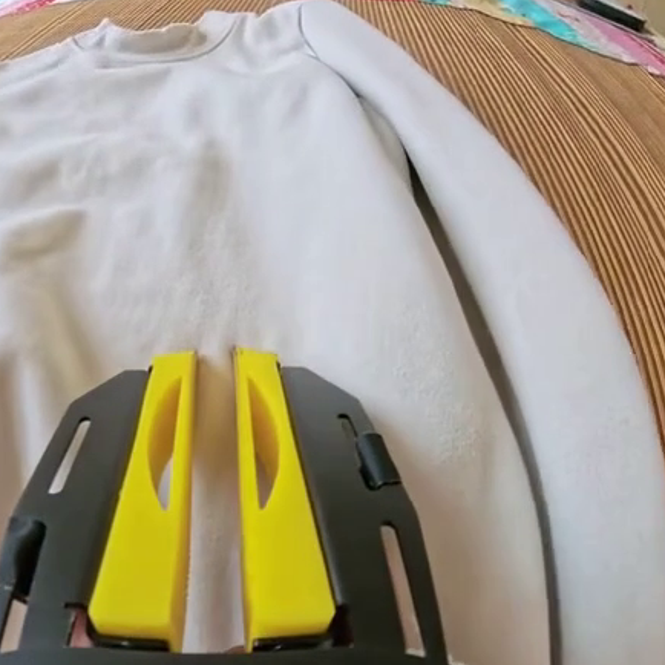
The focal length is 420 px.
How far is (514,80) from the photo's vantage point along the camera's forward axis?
48.0cm

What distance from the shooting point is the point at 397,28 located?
1.828 feet

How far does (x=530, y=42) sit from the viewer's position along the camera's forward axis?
0.615 m

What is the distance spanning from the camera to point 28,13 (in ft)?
1.999

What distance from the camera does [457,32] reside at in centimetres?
57.4

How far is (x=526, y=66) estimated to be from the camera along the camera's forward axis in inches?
20.65
